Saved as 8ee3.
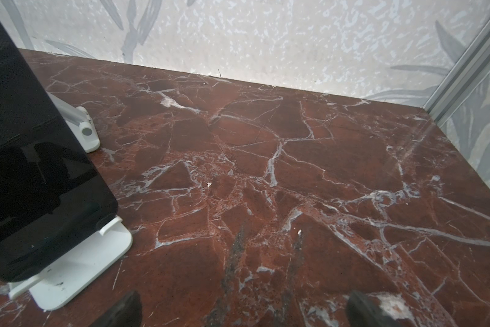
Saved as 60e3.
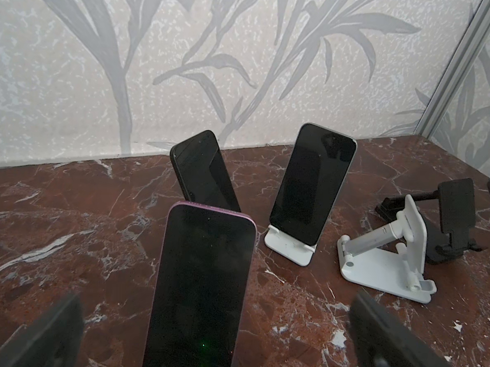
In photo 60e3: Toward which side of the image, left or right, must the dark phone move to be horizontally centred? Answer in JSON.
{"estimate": "left"}
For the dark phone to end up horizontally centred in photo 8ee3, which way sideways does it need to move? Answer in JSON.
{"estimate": "right"}
